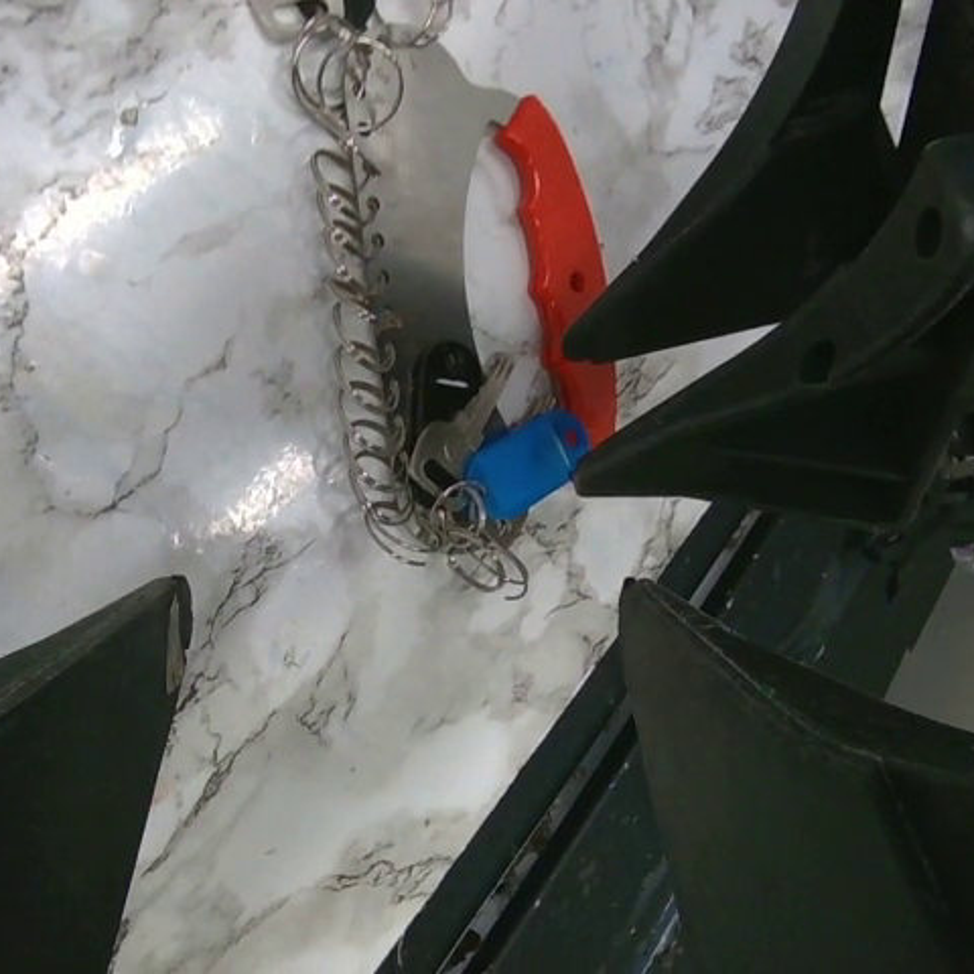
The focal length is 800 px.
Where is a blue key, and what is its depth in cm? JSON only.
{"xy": [526, 465], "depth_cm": 23.8}
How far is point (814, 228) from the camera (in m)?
0.190
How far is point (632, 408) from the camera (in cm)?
28.5
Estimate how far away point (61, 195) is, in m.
0.178
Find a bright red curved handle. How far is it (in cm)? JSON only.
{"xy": [567, 274], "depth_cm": 25.6}
